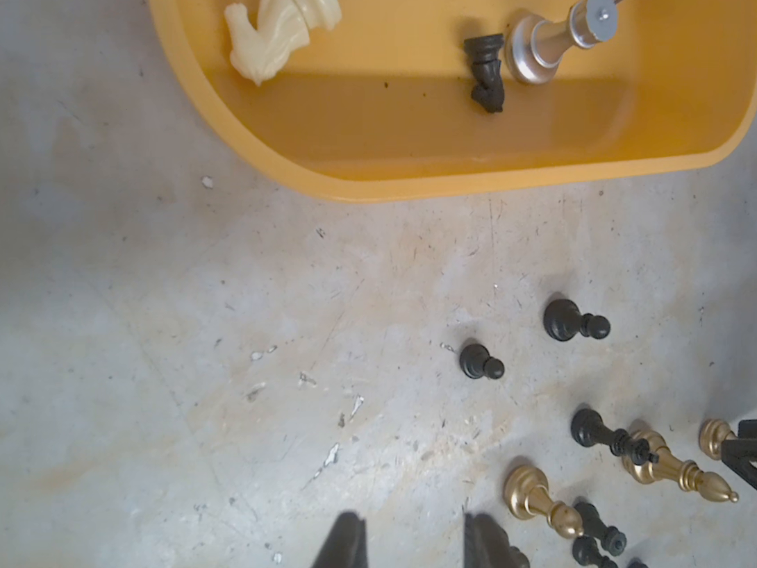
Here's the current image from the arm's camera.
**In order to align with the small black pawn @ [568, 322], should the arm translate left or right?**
Right.

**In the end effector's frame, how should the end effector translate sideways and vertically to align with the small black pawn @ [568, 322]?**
Right by 9 cm, down by 5 cm.

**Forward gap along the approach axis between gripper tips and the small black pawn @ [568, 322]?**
About 13 cm.

